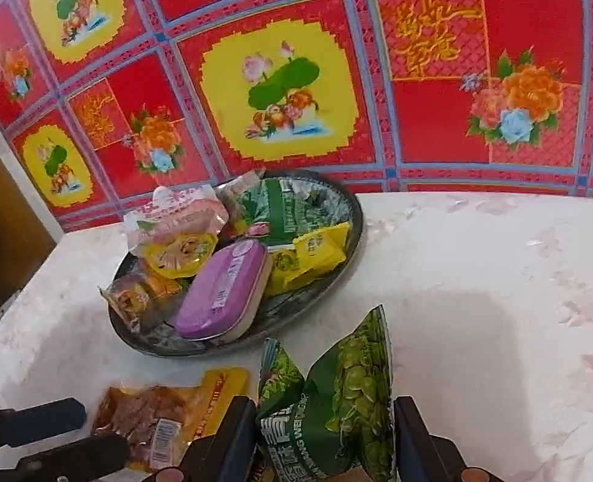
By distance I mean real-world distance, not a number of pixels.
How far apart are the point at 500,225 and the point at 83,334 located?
295 millimetres

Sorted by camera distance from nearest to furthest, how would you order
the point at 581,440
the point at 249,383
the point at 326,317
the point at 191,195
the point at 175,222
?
the point at 581,440
the point at 249,383
the point at 326,317
the point at 175,222
the point at 191,195

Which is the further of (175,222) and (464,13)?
(175,222)

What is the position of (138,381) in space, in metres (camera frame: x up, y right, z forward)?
(-0.077, -0.093, 0.191)

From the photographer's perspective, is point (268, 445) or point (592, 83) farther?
point (592, 83)

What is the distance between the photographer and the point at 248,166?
0.310 m

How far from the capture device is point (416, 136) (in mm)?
248

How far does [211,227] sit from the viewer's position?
24.3 centimetres

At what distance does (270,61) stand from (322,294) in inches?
6.71

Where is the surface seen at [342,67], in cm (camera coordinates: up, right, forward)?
(11.8, 2.8, 23.2)

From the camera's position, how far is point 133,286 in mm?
209

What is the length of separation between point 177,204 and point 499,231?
0.710 ft

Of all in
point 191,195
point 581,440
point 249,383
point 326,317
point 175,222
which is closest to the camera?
point 581,440

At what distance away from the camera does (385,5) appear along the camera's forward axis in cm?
19.5

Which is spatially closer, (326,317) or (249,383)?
(249,383)

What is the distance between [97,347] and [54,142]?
0.869 feet

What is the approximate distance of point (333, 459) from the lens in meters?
0.092

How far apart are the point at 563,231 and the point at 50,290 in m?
0.427

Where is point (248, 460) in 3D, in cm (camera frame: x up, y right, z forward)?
(-6.0, -1.4, 9.1)

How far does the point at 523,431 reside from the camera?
0.112 meters

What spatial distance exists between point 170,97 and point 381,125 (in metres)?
0.170

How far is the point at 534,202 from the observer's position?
212 mm

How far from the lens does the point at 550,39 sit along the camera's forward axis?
0.549 ft
